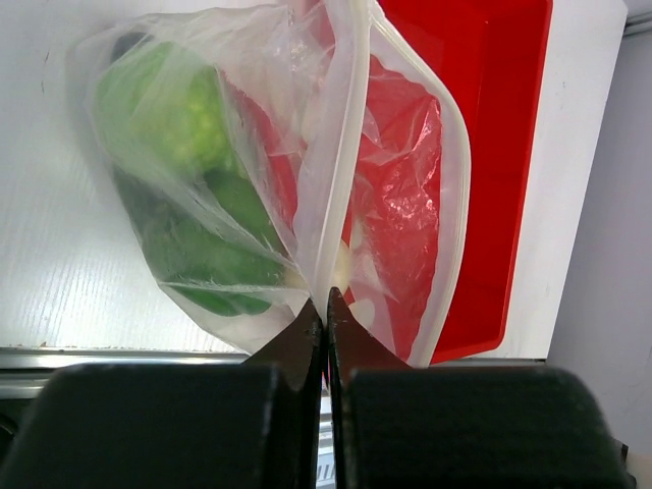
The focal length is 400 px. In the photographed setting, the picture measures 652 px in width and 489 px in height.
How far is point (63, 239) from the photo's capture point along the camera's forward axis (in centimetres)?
28.4

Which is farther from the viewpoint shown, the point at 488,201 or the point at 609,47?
the point at 609,47

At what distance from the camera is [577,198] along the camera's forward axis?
0.756 m

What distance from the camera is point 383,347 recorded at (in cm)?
9.1

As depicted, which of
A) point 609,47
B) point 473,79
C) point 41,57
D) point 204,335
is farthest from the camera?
point 609,47

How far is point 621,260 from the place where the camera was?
2.513 feet

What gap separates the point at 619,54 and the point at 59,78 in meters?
1.027

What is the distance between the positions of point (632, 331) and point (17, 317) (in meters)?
0.912

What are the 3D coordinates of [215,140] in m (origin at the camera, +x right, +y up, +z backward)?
(-0.052, 0.049, -0.180)

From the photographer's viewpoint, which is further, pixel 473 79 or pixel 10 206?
pixel 473 79

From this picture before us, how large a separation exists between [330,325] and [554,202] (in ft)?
2.394

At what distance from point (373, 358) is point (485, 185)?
48.9cm

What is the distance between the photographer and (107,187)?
0.296 metres

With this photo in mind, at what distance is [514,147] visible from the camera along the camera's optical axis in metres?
0.492

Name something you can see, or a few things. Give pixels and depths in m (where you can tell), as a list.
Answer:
- zipper strip (341, 183): 0.100 m
- green pepper (168, 111)
- bag (256, 153)

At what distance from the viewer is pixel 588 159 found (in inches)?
30.13

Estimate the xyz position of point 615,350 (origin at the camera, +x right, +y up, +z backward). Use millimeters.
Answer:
(544, -196, -748)

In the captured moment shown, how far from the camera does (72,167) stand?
282 millimetres
